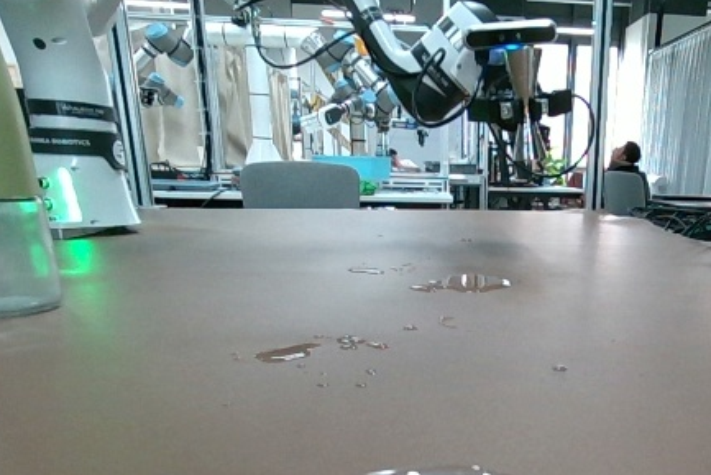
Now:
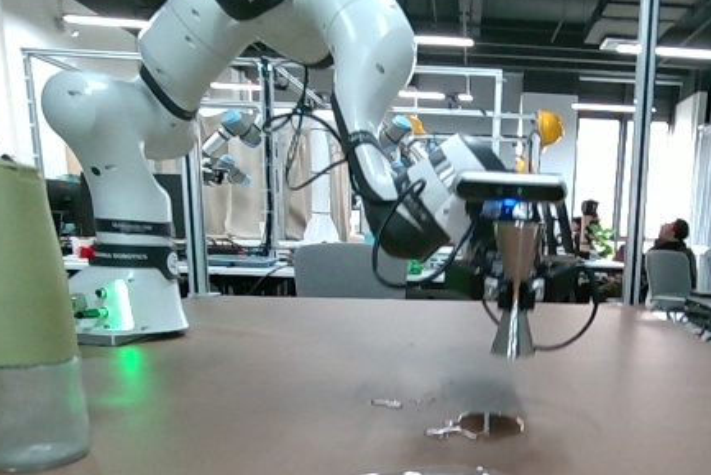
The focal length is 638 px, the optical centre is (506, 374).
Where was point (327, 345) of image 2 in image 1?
[292, 237]
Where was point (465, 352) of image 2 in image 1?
[435, 241]
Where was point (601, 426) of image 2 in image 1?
[585, 283]
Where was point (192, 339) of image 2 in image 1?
[146, 236]
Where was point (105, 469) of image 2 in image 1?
[83, 315]
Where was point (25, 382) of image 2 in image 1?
out of view
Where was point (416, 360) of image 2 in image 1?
[387, 246]
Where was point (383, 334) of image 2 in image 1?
[348, 230]
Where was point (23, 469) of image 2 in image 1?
out of view
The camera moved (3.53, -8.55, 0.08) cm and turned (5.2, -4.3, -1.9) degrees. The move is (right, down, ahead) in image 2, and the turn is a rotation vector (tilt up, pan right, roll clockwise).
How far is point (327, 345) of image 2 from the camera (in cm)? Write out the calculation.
Same point in image 1: (292, 237)
Lens distortion: small
Without the rotation = (292, 237) rotated by (-5.2, 4.3, 1.9) degrees = (350, 293)
Shift in y = 293 - 345 = -52 px
Pixels from centre = 293 - 374 = -81 px
Depth = (focal length * move down - pixels from centre * move ahead) / shift = (638 * (-8.55) - (-81) * 0.08) / (-52) = (-5454.9 - (-6.48)) / (-52) = -5448.42 / (-52) = 104.8 cm
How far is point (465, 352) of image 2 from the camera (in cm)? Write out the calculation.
Same point in image 1: (435, 241)
Lens distortion: small
Without the rotation = (435, 241) rotated by (-5.2, 4.3, 1.9) degrees = (487, 300)
Shift in y = 300 - 352 = -52 px
Pixels from centre = 300 - 374 = -74 px
Depth = (focal length * move down - pixels from centre * move ahead) / shift = (638 * (-8.55) - (-74) * 0.08) / (-52) = (-5454.9 - (-5.92)) / (-52) = -5448.98 / (-52) = 104.8 cm
